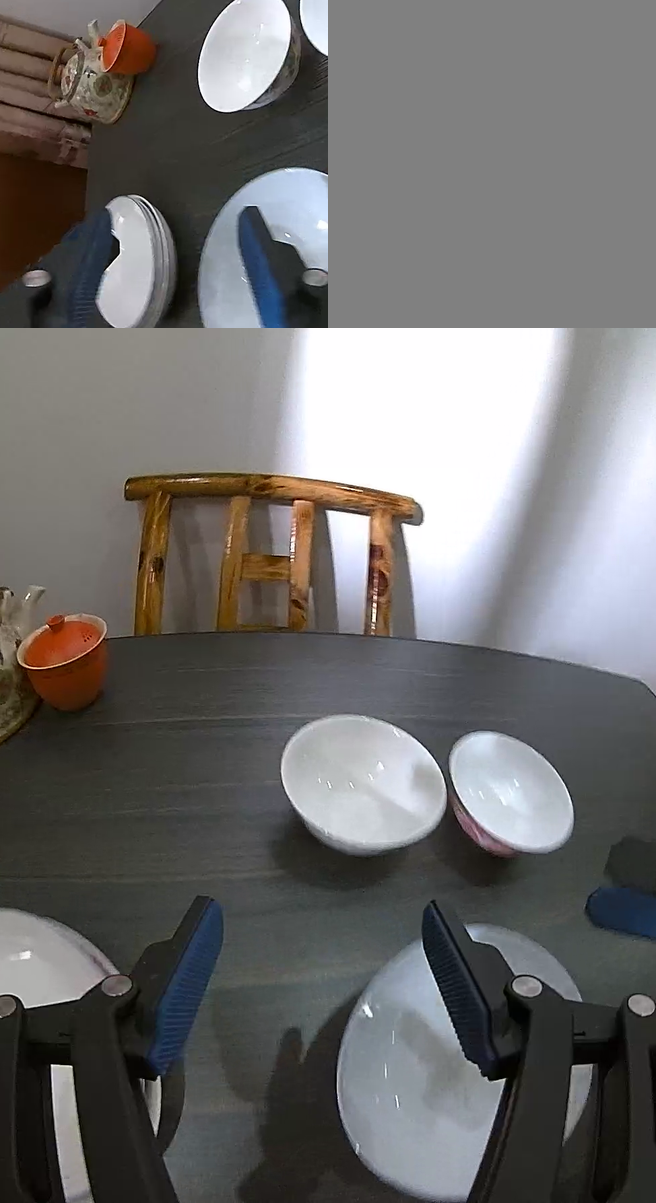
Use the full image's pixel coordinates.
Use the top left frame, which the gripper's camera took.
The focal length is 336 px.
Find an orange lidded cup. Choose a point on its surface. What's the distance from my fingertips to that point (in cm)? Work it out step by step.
Where the fingertips would meet: at (175, 218), depth ≈ 12.9 cm
Orange lidded cup: at (128, 49), depth ≈ 49.3 cm
Forward = object depth - fingertip depth = 49.3 - 12.9 = 36.4 cm
Right of the fingertips ≈ -6.8 cm
Down from the fingertips ≈ -15.2 cm
Straight-line distance = √(forward² + right² + down²) = √(36.4² + (-6.8)² + (-15.2)²) = 40.0 cm
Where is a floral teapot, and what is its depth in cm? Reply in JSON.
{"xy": [92, 79], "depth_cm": 54.7}
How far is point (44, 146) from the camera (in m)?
1.001
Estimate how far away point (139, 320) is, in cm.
32.3
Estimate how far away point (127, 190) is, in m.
0.514
